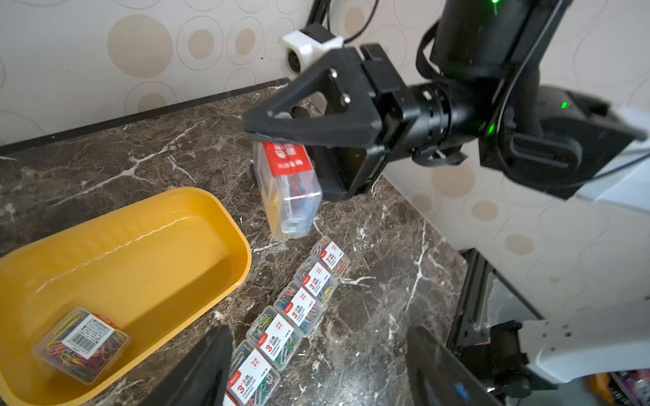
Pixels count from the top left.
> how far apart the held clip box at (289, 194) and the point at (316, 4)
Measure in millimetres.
694
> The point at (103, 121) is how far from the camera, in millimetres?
431
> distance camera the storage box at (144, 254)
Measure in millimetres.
336
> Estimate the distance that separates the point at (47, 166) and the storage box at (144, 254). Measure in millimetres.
193
